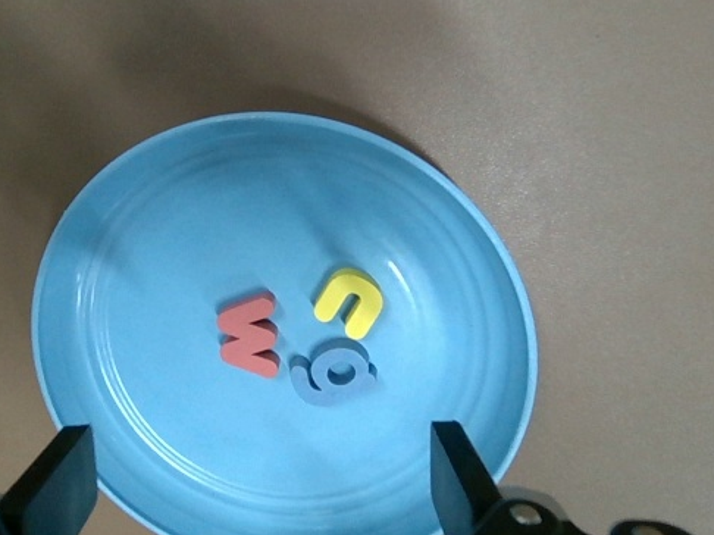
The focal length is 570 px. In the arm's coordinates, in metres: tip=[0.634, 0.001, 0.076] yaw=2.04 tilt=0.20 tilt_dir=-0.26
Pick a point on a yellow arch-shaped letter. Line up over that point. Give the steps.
Yellow arch-shaped letter: at (348, 282)
Going straight down, the gripper lands at: (297, 322)
Gap right in the image ~ 0.021 m
Gap up in the image ~ 0.020 m
Image right, in the arm's axes = (cos(yaw), sin(yaw)) = (cos(2.04), sin(2.04)) = (-0.452, 0.892)
Image up, in the arm's axes = (-sin(yaw), cos(yaw)) = (-0.892, -0.452)
Move = gap right * image right + gap up * image up = 0.021 * (-0.452, 0.892) + 0.020 * (-0.892, -0.452) = (-0.027, 0.010) m
Goal = tip + move = (0.634, 0.001) + (-0.027, 0.010) = (0.607, 0.011) m
Distance to move = sqrt((-0.027)**2 + 0.010**2) = 0.029 m
Lined up before the move (within 0.02 m)? 0.029 >= 0.02, so no
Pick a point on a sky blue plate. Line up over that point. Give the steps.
Sky blue plate: at (225, 209)
Going straight down, the gripper lands at: (297, 322)
Gap right in the image ~ -0.027 m
Gap up in the image ~ 0.048 m
Image right, in the arm's axes = (cos(yaw), sin(yaw)) = (cos(2.04), sin(2.04)) = (-0.452, 0.892)
Image up, in the arm's axes = (-sin(yaw), cos(yaw)) = (-0.892, -0.452)
Move = gap right * image right + gap up * image up = -0.027 * (-0.452, 0.892) + 0.048 * (-0.892, -0.452) = (-0.031, -0.046) m
Goal = tip + move = (0.634, 0.001) + (-0.031, -0.046) = (0.603, -0.045) m
Distance to move = sqrt((-0.031)**2 + (-0.046)**2) = 0.055 m
Lined up before the move (within 0.02 m)? 0.055 >= 0.02, so no
